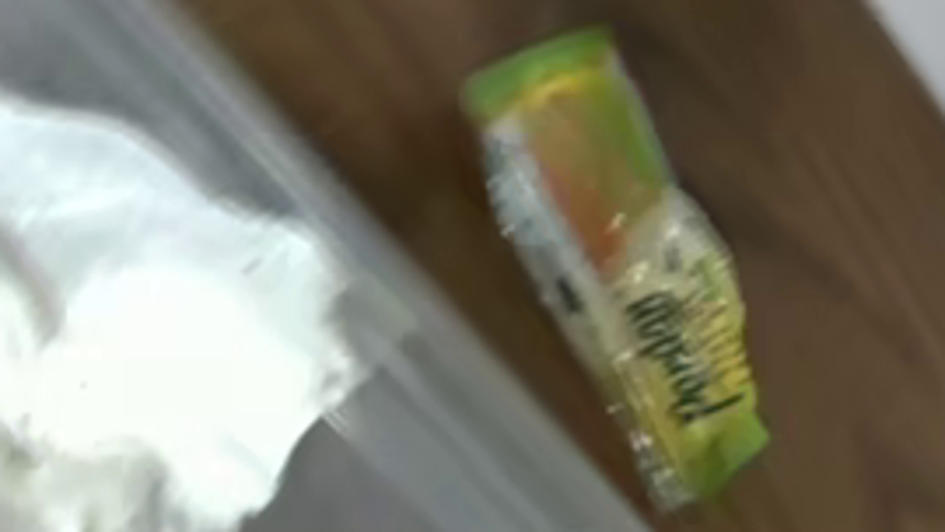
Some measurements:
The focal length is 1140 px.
<question>For the yellow-green-orange snack wrapper and the white tissue, whose distance to the camera is larger? Reply in plain English.</question>
<answer>Comparing the white tissue and the yellow-green-orange snack wrapper, the more distant object is the yellow-green-orange snack wrapper.</answer>
<question>Looking at the picture, what's the actual width of the yellow-green-orange snack wrapper? Use millimeters. Reply in plain English.</question>
<answer>A gripper closing on the yellow-green-orange snack wrapper needs an opening of about 52mm.</answer>
<question>What would a ruler say the yellow-green-orange snack wrapper is, lengthwise? Use millimeters. Reply in plain English.</question>
<answer>The physical length of the yellow-green-orange snack wrapper comes to roughly 131mm.</answer>
